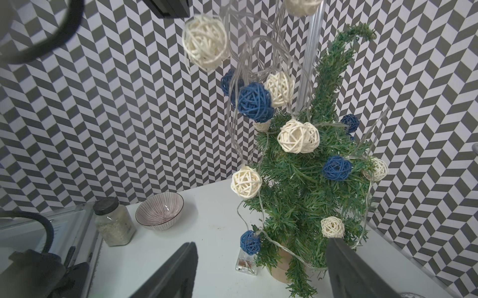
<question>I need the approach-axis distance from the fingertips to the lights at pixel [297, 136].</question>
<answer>Approx. 4.4 inches.</answer>
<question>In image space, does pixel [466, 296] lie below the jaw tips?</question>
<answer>Yes.</answer>
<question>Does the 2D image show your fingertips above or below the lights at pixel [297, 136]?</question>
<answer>The fingertips appear below the lights at pixel [297, 136] in the 2D image.</answer>
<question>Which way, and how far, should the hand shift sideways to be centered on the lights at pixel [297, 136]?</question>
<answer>Just about 2.4 inches to the right.</answer>
